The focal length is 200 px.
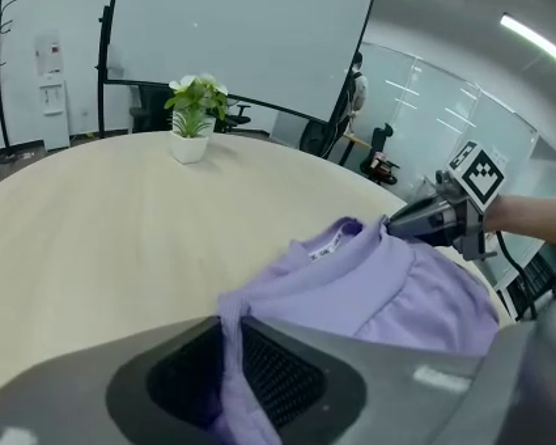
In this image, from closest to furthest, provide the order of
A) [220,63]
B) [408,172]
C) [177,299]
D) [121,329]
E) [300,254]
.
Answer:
[121,329] → [177,299] → [300,254] → [220,63] → [408,172]

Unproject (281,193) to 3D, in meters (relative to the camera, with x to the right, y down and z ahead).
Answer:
(0.007, -0.049, 0.335)

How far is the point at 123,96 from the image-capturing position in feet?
5.59

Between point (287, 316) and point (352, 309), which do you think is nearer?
point (287, 316)

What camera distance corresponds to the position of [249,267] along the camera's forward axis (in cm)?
17.7

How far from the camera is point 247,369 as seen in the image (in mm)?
96

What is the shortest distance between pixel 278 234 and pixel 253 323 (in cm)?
14.4

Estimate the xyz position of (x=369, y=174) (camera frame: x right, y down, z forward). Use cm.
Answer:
(144.1, -72.7, 304.3)

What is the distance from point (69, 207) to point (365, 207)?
50.5 centimetres

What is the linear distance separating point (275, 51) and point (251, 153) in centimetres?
69.4

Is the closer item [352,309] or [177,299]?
[177,299]

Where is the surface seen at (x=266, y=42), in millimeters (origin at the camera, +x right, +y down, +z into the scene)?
(-7, -806, 713)

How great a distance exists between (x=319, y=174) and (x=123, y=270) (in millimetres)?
471

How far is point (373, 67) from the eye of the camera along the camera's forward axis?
2.81m

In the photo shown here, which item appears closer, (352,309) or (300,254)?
(352,309)

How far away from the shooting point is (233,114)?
2.88m

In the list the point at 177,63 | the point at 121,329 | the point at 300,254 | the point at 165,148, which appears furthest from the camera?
the point at 177,63

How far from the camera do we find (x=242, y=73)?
768 millimetres

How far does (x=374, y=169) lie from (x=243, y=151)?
2959mm

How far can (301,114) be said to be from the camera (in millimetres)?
1038

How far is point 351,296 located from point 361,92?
2052 mm

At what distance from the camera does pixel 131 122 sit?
197.0cm

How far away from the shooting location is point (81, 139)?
1.55 meters
